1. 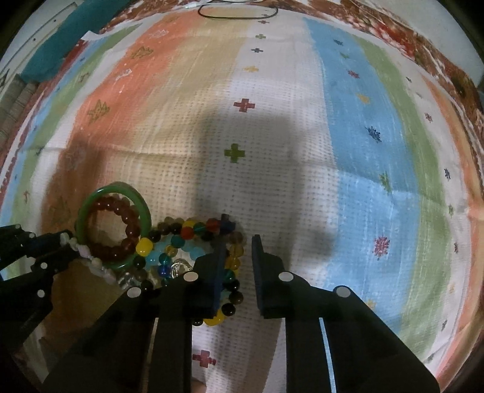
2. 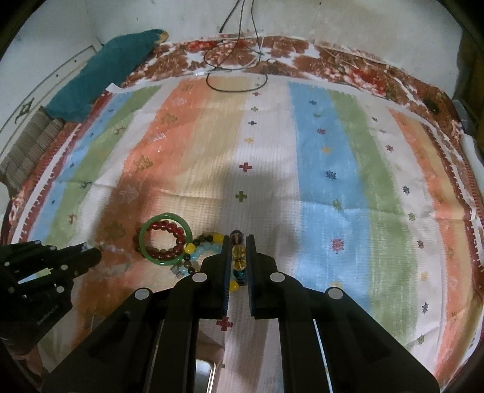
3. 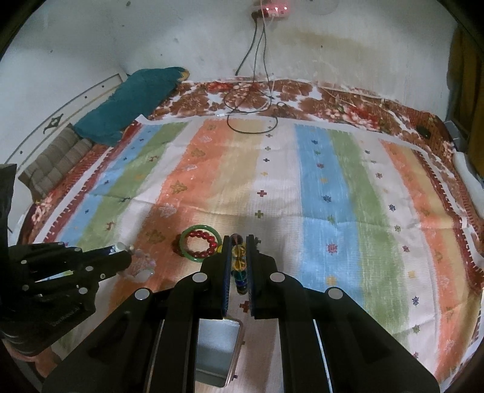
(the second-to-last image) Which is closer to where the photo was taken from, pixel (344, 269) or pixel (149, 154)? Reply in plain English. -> Pixel (344, 269) sits closer.
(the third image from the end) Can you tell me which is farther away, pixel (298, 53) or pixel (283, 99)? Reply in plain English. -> pixel (298, 53)
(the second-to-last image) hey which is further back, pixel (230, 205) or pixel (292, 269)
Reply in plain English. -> Pixel (230, 205) is the more distant one.
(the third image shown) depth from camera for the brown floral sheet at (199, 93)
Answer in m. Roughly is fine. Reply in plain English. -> Somewhere near 0.78 m.
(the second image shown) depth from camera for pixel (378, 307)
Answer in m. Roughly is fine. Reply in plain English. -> About 0.17 m from the camera.
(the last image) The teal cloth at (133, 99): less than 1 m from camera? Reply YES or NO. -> YES
